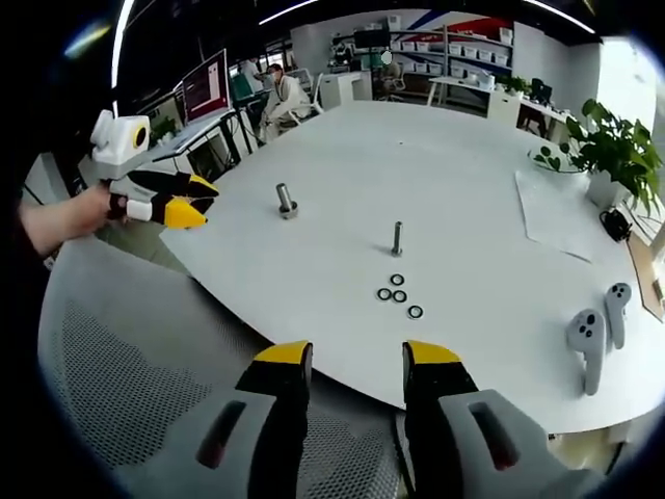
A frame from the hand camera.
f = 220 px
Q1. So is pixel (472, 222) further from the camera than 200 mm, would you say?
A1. Yes.

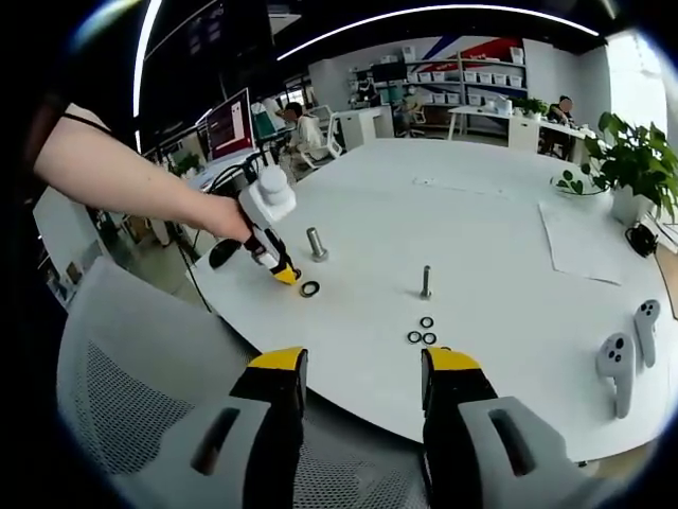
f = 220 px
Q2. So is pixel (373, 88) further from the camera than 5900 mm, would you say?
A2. No.

